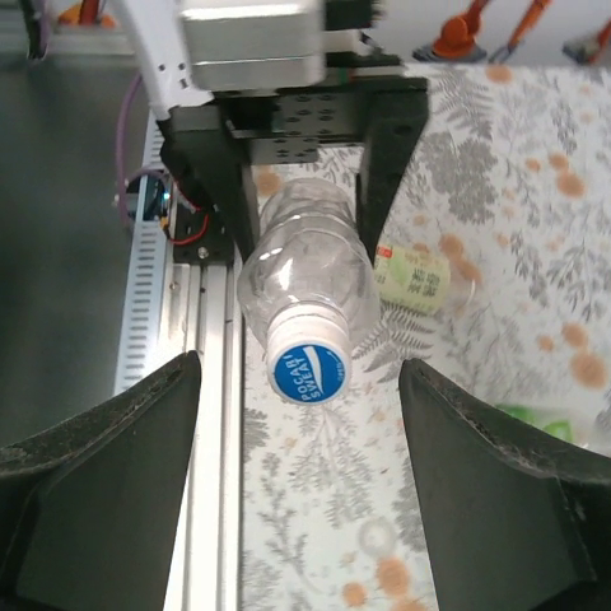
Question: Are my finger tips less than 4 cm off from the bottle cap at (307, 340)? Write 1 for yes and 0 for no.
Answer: 1

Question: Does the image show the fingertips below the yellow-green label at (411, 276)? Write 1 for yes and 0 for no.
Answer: 1

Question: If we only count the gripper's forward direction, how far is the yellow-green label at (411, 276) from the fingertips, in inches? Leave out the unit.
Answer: 11.1

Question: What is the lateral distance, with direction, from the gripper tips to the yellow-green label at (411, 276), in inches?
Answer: 4.4 to the right

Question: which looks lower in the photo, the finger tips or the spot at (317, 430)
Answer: the spot at (317, 430)

